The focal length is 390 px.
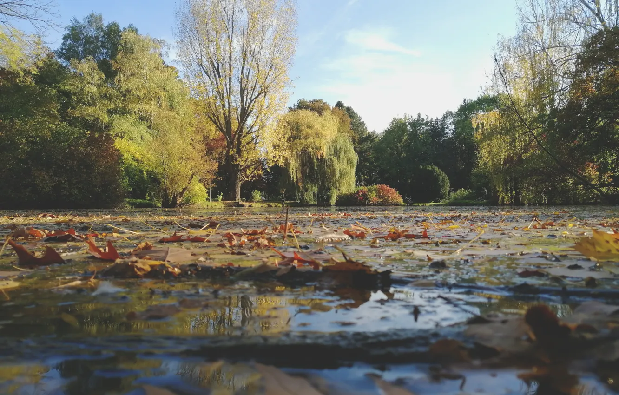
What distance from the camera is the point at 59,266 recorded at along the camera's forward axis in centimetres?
148

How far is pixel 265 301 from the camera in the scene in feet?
2.98

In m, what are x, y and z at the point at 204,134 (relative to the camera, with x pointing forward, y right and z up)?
(26.34, -7.19, 4.33)

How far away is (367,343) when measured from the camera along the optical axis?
1.94 ft

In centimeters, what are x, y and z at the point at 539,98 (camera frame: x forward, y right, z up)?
(1277, 763, 327)

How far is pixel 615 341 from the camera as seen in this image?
21.5 inches

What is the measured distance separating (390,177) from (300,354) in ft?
136

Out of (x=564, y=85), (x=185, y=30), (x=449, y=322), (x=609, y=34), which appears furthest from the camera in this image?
(x=185, y=30)

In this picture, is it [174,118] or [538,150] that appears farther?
[174,118]

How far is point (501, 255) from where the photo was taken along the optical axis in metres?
1.61

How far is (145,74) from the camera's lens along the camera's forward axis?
24.7 m

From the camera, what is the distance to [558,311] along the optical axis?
0.75 m

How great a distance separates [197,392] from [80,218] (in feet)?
23.6

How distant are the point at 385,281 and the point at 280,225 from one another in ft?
7.68

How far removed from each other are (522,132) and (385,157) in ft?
97.4

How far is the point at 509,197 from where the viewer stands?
18078mm

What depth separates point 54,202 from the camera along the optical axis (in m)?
18.9

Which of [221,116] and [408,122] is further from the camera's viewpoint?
[408,122]

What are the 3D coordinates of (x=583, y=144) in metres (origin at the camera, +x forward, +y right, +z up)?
(10.48, 7.45, 1.45)

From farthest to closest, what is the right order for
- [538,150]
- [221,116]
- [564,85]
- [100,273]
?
[221,116] → [538,150] → [564,85] → [100,273]

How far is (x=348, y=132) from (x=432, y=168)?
31.4 feet

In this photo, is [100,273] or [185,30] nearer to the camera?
[100,273]

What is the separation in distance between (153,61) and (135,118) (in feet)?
13.8
